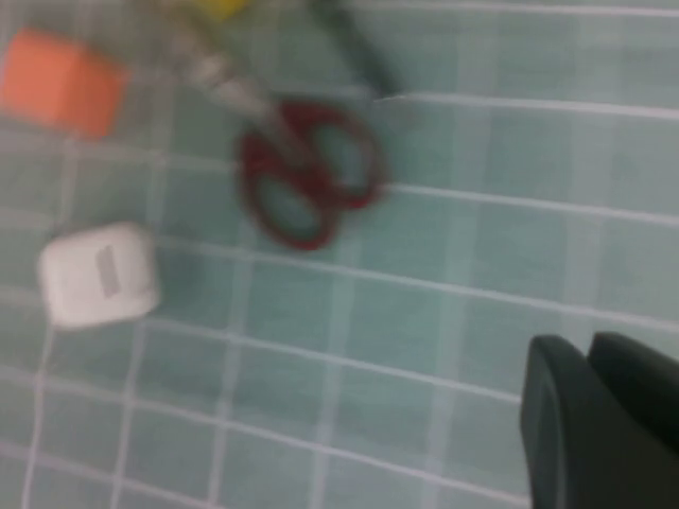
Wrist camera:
the camera and the scissors at <309, 175> less than 60 centimeters apart?

yes

How much distance separates the camera from pixel <658, 233>, in centimeters?

26 centimeters

How far into the scene is pixel <367, 264>, counting from the camera, in centimeters?

29 centimeters

From this vantage point, how far off is pixel <536, 154>, in centimeters?

27 centimeters

